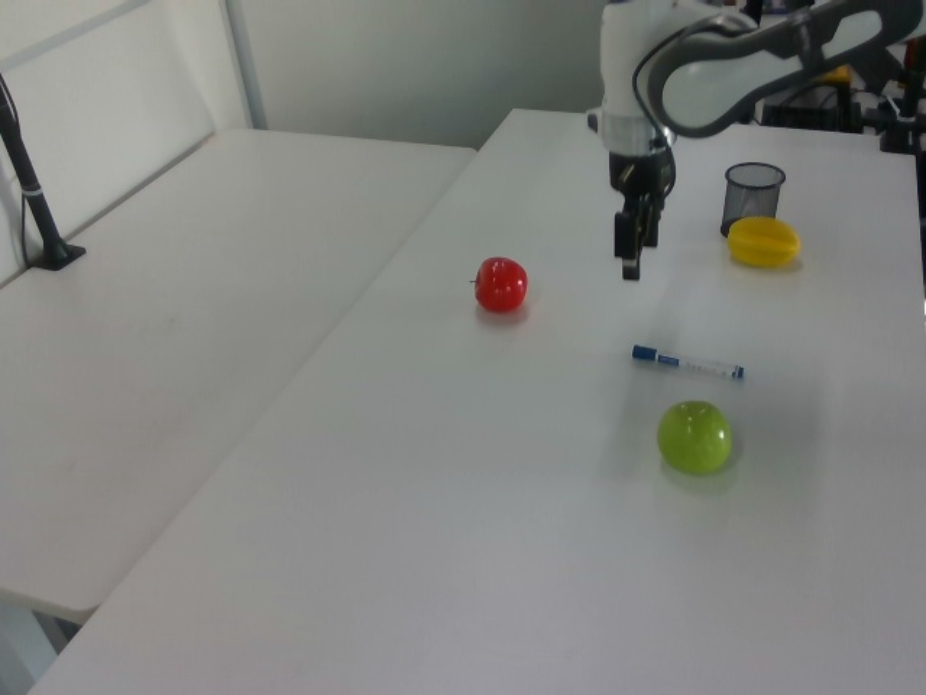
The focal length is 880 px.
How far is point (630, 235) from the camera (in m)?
1.065
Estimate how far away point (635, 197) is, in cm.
106.9
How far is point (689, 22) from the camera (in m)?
0.950
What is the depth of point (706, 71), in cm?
86.5
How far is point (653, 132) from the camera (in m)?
1.015
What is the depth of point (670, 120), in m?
0.909
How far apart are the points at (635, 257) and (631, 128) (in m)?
0.156
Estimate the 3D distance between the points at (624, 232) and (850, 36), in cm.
33.7
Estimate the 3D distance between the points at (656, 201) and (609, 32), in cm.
23.0
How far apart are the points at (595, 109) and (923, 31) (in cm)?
37.3
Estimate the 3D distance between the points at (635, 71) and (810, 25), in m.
0.202
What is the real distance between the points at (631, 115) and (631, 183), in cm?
8.6
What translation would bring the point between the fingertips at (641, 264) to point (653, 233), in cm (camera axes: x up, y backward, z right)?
4.2, -1.6, 1.9
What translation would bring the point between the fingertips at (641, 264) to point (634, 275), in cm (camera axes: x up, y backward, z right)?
-1.9, 5.0, -1.9
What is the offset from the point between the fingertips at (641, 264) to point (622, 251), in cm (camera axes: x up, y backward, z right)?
0.9, 7.5, -3.8
